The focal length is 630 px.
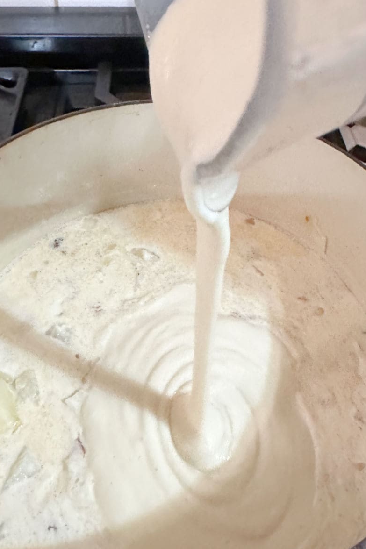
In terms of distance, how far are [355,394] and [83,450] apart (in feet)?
0.84

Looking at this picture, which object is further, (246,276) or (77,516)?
(246,276)

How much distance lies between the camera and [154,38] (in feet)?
1.27

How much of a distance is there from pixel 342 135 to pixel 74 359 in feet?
1.57

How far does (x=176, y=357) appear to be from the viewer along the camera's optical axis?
2.02 feet

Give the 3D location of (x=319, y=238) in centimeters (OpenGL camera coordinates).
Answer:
(15, 4, -70)

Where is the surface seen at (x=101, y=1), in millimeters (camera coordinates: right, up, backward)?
(-103, 344, -789)

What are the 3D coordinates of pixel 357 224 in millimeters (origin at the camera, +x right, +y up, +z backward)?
(179, 51, -637)

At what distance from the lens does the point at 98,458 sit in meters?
0.55

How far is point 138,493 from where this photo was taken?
525mm

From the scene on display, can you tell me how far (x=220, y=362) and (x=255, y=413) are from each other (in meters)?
0.06

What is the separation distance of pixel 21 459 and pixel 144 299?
0.66ft

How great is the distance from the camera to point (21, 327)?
639 millimetres

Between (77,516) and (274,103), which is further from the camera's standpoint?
(77,516)

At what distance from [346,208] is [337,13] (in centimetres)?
43

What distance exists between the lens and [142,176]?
730 millimetres

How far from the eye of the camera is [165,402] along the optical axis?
0.59 metres

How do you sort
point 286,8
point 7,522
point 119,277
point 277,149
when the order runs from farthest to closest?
1. point 119,277
2. point 7,522
3. point 277,149
4. point 286,8

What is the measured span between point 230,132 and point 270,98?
0.15 feet

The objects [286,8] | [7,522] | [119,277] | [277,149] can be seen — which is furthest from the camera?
[119,277]

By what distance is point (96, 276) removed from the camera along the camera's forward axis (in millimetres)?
683

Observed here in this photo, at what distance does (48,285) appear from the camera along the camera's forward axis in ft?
2.22

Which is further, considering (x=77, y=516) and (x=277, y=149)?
(x=77, y=516)
